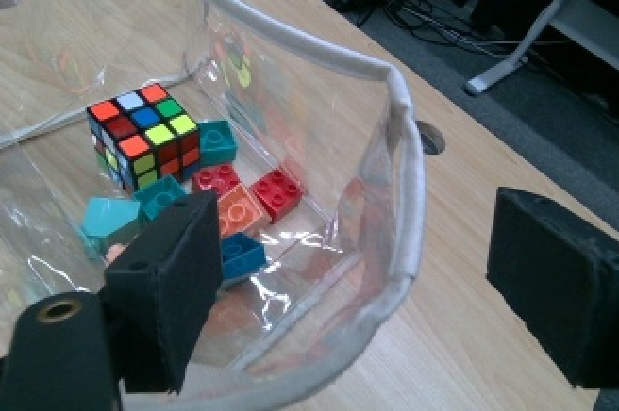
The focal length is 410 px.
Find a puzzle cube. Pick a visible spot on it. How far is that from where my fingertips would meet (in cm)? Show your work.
Where the fingertips would meet: pixel (352, 208), depth ≈ 11.2 cm
Puzzle cube: pixel (144, 131), depth ≈ 28.1 cm
Ahead = object depth - fingertip depth = 28.1 - 11.2 = 16.9 cm
Right of the fingertips ≈ -13.0 cm
Down from the fingertips ≈ -4.3 cm
Distance = √(ahead² + right² + down²) = √(16.9² + (-13.0)² + (-4.3)²) = 21.8 cm
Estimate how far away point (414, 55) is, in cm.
174.7
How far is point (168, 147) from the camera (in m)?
0.285
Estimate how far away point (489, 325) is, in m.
0.332
